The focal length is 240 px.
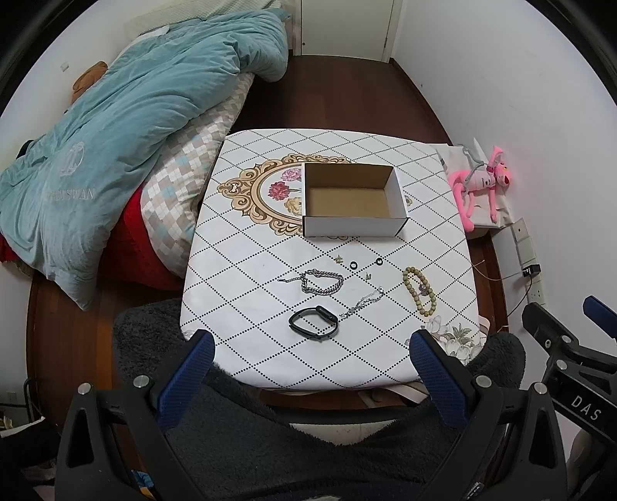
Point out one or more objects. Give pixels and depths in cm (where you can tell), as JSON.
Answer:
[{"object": "wooden bead bracelet", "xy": [419, 292]}, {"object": "thick silver chain bracelet", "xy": [322, 282]}, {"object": "black wristband", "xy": [314, 323], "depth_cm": 37.6}, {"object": "teal duvet", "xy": [127, 127]}, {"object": "small table", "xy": [247, 308], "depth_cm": 38.0}, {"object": "empty open cardboard box", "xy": [353, 200], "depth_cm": 45.8}]

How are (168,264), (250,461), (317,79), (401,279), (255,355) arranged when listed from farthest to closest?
1. (317,79)
2. (168,264)
3. (401,279)
4. (255,355)
5. (250,461)

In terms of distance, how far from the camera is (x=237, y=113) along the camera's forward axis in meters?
0.625

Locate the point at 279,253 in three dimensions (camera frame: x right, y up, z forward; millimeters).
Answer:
(-55, 15, 417)

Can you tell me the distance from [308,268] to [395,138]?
1.422 feet

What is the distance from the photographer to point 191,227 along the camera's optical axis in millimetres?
459

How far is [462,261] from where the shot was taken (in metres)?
0.418

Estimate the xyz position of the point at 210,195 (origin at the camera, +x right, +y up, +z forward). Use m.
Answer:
(-0.214, 0.141, 0.459)

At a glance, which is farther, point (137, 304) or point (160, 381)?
point (137, 304)

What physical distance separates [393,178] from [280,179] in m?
0.231

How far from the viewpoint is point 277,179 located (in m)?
0.475

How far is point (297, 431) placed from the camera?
0.931 feet

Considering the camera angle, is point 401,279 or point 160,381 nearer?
point 160,381

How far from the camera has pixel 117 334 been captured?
0.272m

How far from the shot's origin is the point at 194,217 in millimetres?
477

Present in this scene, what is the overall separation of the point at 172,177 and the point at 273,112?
1068 mm

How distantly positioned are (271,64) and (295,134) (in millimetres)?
591

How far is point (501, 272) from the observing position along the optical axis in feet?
2.577
